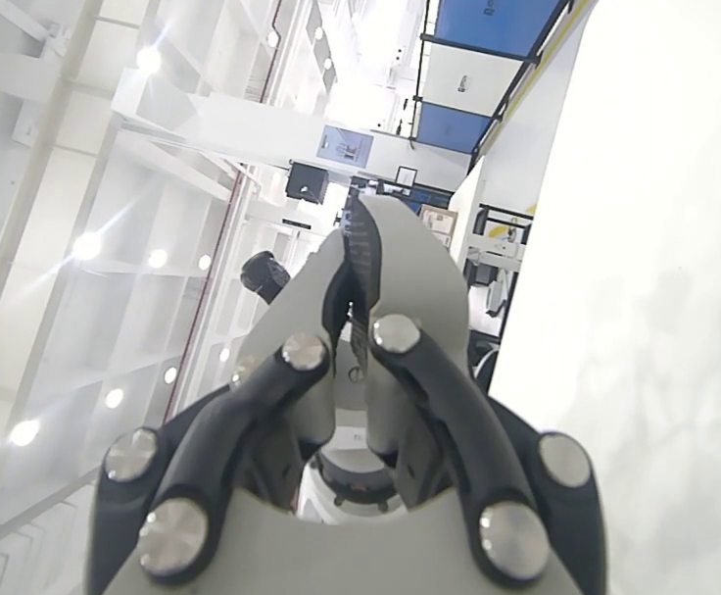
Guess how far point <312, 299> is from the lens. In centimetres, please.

Estimated at 10.2 cm.

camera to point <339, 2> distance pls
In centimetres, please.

About 481.7 cm.

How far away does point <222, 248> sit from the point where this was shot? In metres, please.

Maybe 4.961 m.

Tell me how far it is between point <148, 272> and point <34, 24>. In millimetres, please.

Around 2161 mm.

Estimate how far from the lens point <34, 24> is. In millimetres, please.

It's about 2904 mm away.

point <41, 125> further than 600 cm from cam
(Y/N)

N

